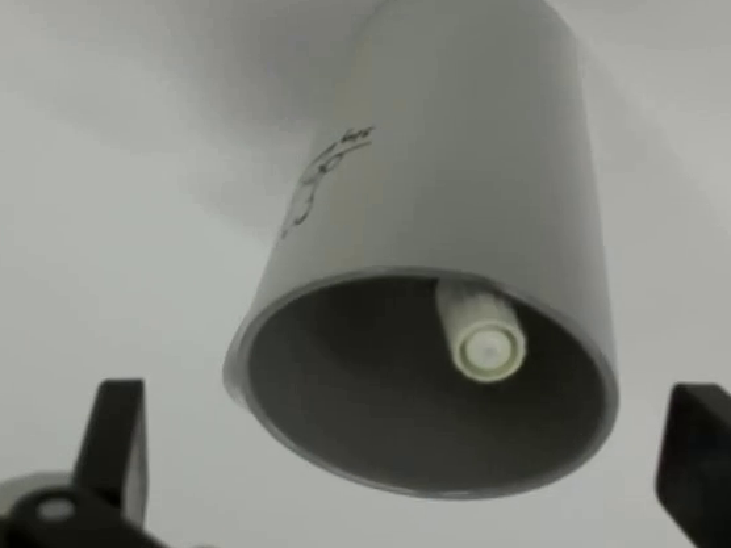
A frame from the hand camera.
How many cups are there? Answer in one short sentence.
There is one cup.

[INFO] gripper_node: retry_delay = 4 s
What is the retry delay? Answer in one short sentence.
The retry delay is 4 s.

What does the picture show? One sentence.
A pale cup with dark handwriting on its side lies on a light surface with a marker-like object inside it, and dark gripper fingers show at the edges.

Estimate depth: the point at [609, 150].
0.324 m

Please compare the marker near [485, 342] and the point at [17, 7] and say which is nearer to the camera.
the marker near [485, 342]

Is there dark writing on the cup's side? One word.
Yes

